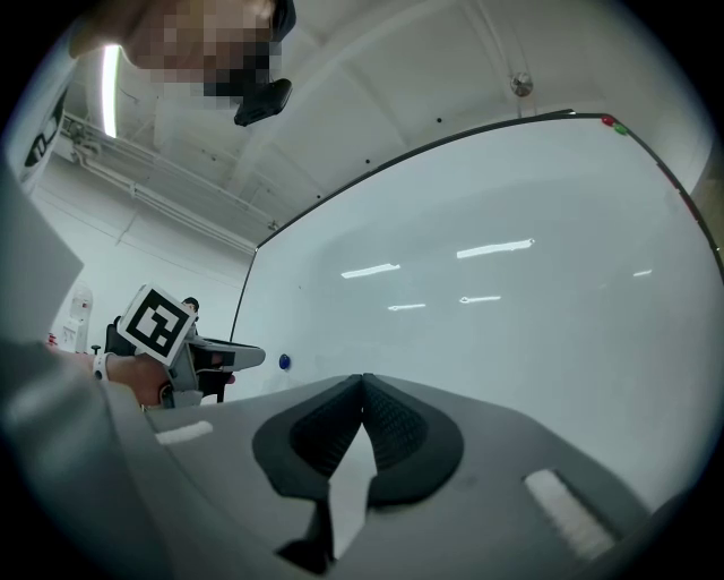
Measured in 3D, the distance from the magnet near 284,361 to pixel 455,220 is 369 mm.
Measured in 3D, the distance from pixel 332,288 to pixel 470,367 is 232 mm.
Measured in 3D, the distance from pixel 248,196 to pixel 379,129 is 2400 mm.
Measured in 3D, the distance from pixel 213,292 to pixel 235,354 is 2866 mm.
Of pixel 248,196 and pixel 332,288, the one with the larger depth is pixel 248,196.
